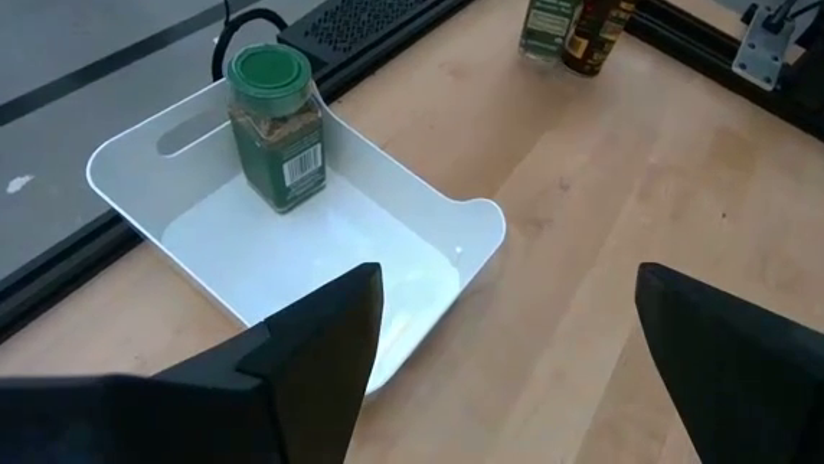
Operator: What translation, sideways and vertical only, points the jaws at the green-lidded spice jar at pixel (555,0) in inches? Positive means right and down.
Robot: (3, -4)
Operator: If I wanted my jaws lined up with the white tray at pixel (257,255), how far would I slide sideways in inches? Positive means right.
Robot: -6
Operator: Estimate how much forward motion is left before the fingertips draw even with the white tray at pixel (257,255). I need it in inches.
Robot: 7
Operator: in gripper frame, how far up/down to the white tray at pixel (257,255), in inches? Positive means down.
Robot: 3
